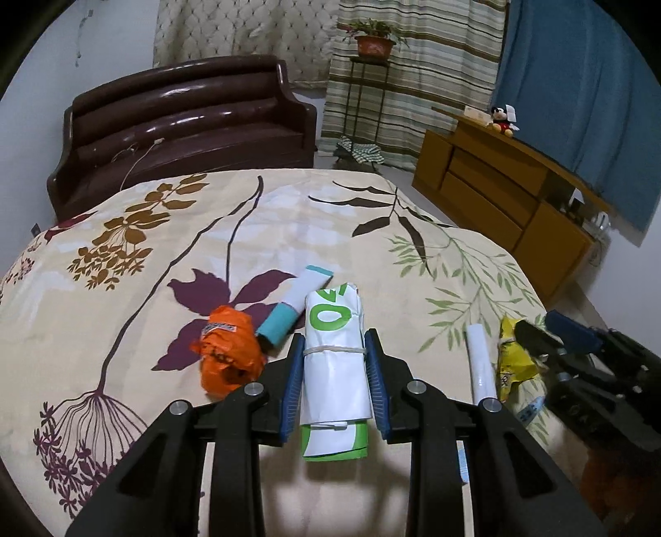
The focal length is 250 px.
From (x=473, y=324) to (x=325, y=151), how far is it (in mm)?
2247

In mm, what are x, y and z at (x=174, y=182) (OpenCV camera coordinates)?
(-286, -171, 364)

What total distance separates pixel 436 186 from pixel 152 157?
1.88 meters

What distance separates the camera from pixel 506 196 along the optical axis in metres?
1.08

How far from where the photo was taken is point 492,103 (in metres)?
1.29

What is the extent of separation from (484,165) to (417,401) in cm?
153.3

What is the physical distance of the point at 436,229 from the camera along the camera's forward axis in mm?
307

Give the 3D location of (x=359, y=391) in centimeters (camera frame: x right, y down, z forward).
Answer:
(1.0, 4.5, 9.3)

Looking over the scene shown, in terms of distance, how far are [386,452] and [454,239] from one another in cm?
25.3

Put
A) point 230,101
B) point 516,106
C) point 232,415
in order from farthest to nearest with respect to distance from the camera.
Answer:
point 230,101 > point 516,106 > point 232,415

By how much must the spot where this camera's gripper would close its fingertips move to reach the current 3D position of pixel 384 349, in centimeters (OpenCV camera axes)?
(3.6, 1.6, 4.1)

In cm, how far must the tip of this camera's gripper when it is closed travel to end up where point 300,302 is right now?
5.5

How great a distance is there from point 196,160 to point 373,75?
4.740 ft

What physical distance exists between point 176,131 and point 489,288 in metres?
1.99

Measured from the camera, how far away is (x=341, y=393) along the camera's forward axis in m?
0.09

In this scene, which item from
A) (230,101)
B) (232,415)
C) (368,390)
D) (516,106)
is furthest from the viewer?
(230,101)

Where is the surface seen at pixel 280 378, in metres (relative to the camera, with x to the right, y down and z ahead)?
(-0.020, 0.036, 0.085)

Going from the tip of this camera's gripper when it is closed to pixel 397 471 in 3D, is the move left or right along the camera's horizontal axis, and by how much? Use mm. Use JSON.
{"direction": "right", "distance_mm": 36}

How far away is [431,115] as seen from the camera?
5.455 feet

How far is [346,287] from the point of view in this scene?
0.421ft

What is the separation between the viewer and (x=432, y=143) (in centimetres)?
149.6

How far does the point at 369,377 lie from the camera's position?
99mm

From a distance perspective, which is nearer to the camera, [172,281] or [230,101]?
[172,281]

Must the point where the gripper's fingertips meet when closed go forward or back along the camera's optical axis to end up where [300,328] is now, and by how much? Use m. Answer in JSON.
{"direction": "forward", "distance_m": 0.043}

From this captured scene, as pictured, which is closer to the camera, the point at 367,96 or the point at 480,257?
the point at 480,257

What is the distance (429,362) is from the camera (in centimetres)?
16.7

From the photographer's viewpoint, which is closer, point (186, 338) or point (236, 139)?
point (186, 338)
